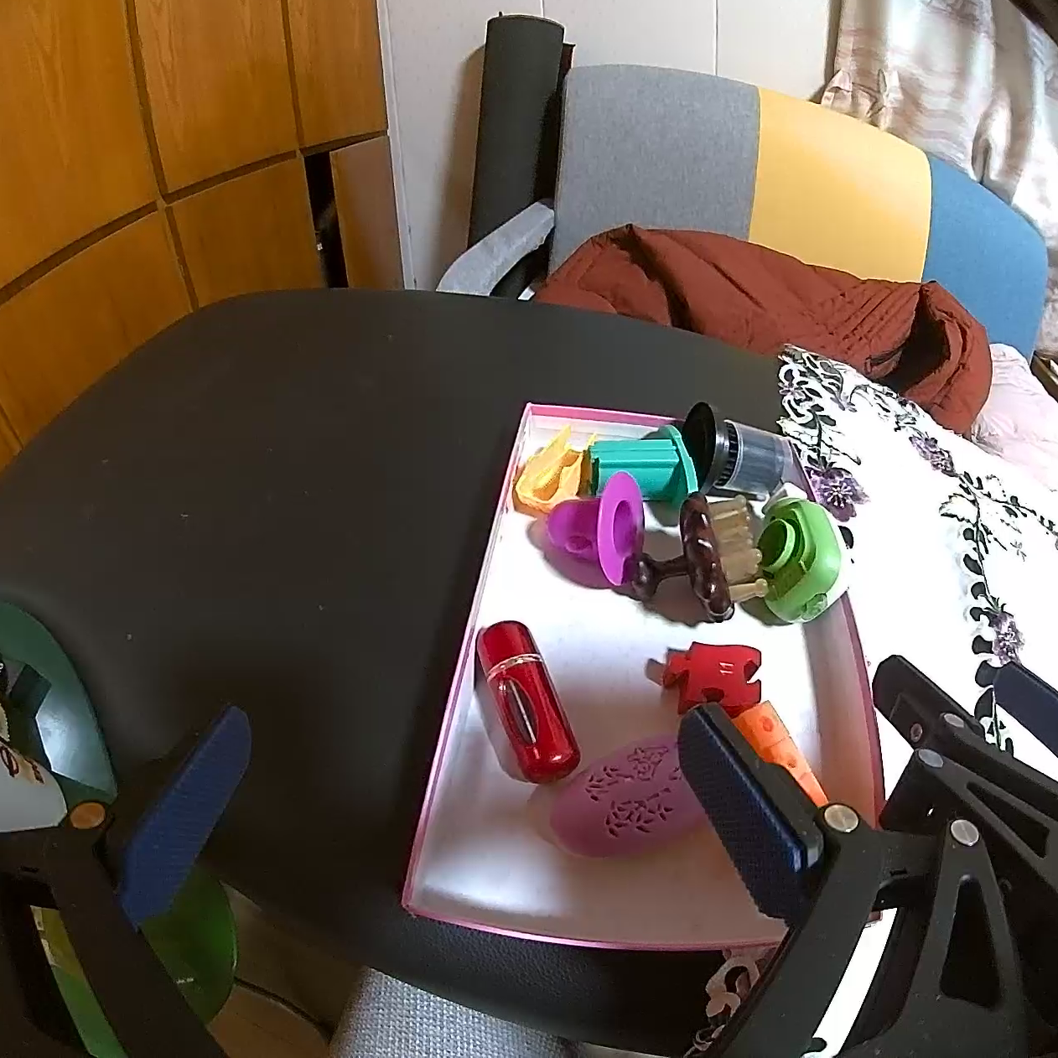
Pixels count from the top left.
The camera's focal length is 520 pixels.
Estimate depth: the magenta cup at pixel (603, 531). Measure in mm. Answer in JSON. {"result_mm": 237}
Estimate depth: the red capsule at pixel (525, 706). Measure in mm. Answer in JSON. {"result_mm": 201}
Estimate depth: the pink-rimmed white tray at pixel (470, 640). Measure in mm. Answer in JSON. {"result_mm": 224}
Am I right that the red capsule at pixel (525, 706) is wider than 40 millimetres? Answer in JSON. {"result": false}
